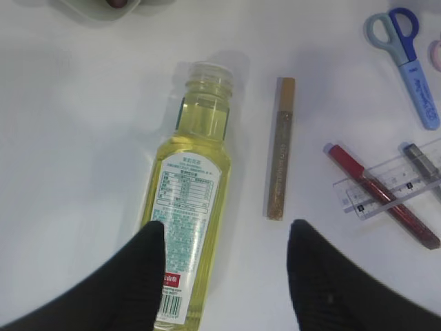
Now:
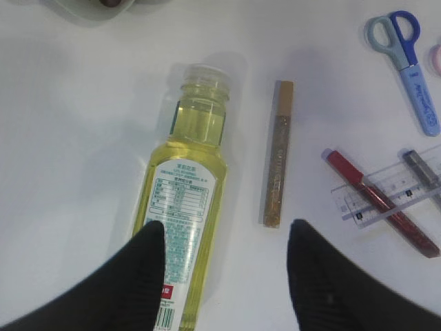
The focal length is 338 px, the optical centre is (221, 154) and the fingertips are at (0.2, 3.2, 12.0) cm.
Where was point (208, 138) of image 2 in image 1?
[212, 133]
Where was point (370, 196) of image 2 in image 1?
[371, 189]
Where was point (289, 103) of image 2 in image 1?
[291, 99]
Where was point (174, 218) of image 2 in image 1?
[180, 209]
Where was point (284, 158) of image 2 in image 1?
[287, 153]
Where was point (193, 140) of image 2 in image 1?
[199, 134]
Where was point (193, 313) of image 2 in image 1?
[199, 303]
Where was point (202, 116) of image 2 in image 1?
[206, 112]
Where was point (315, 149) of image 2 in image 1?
[317, 143]
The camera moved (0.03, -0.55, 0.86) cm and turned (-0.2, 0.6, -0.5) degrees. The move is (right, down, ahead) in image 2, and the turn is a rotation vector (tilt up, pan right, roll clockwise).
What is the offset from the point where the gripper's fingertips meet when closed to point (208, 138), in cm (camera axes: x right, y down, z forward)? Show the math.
In image 1: (212, 133)
Lens distortion: small
Without the rotation = (212, 133) rotated by (0.2, -0.6, 0.5) degrees = (209, 132)
Shift in y = 132 - 138 = -6 px, too small to triangulate
Depth by eye ≈ 25.9 cm
Right of the camera = (x - centre x) · depth / focal length = (208 - 221) · 25.9 / 338 = -1.0 cm
Down from the camera = (y - centre y) · depth / focal length = (138 - 154) · 25.9 / 338 = -1.2 cm
From the fingertips = (right, down, depth) - fingertips = (-1.0, -1.2, 25.9) - (0.2, 3.2, 12.0) = (-1.2, -4.4, 13.9) cm
If I closed now, would that point be between the fingertips? no
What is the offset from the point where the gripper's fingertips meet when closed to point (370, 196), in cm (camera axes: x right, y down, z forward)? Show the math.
In image 1: (371, 189)
Lens distortion: small
Without the rotation = (371, 189) rotated by (0.2, -0.6, 0.5) degrees = (366, 189)
Shift in y = 189 - 196 = -7 px, too small to triangulate
Depth by eye ≈ 30.2 cm
Right of the camera = (x - centre x) · depth / focal length = (370 - 221) · 30.2 / 338 = 13.3 cm
Down from the camera = (y - centre y) · depth / focal length = (196 - 154) · 30.2 / 338 = 3.8 cm
From the fingertips = (right, down, depth) - fingertips = (13.3, 3.8, 30.2) - (0.2, 3.2, 12.0) = (13.1, 0.6, 18.2) cm
If I closed now, would that point be between the fingertips? no
